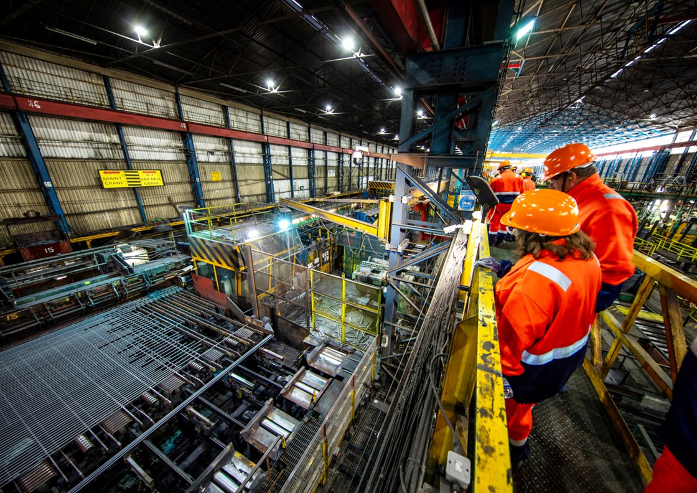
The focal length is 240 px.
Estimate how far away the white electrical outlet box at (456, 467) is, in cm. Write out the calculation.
Edges: (459, 453), (459, 487)
Real size ≈ 13.9 cm
Size in the image = 487 − 453 = 34 px
Depth = focal length × real size / size in the image = 240 × 13.9 / 34 = 98.1 cm
